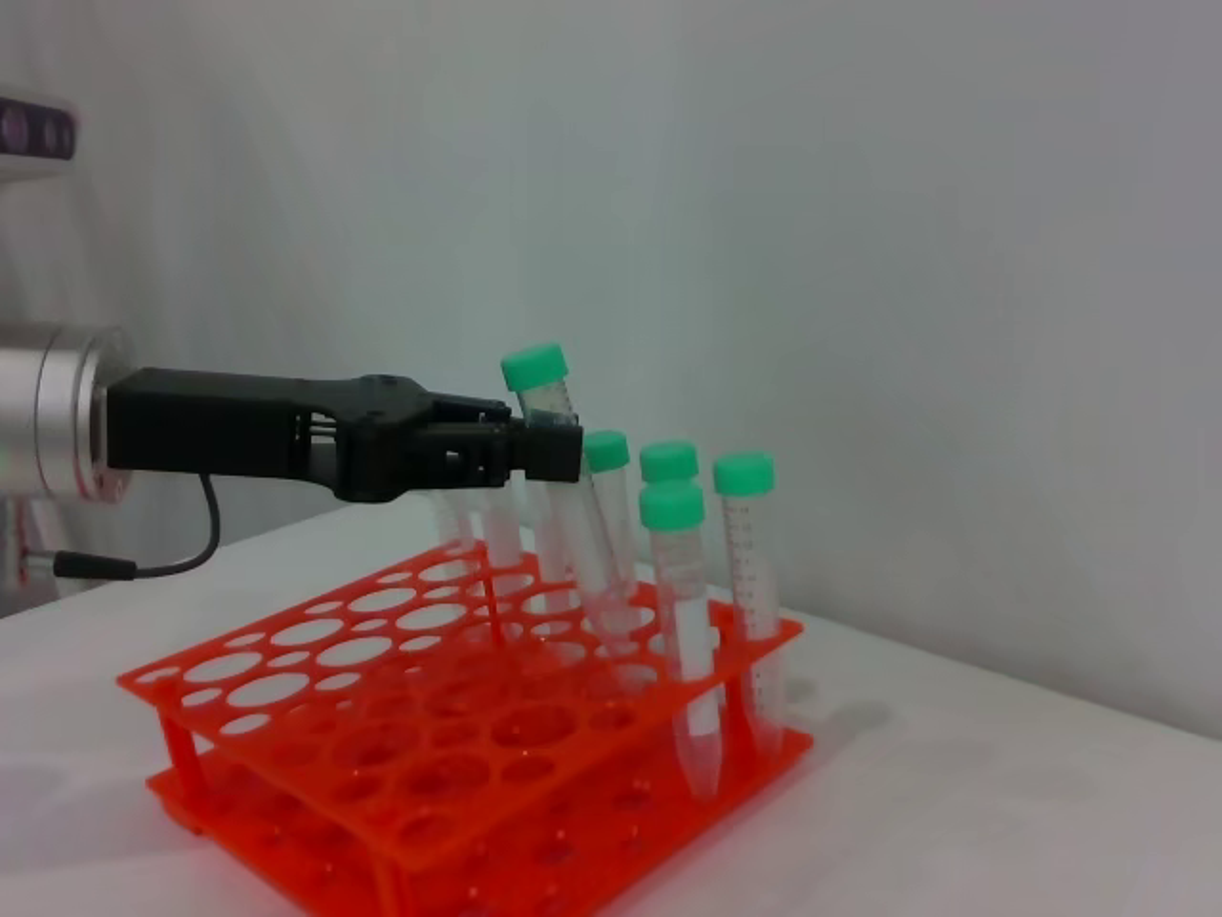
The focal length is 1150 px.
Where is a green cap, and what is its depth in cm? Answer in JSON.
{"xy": [745, 472], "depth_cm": 39.4}
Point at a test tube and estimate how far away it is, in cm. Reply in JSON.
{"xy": [673, 507], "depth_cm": 37.1}
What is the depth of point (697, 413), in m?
0.590
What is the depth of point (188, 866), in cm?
41.8
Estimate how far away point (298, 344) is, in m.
0.872
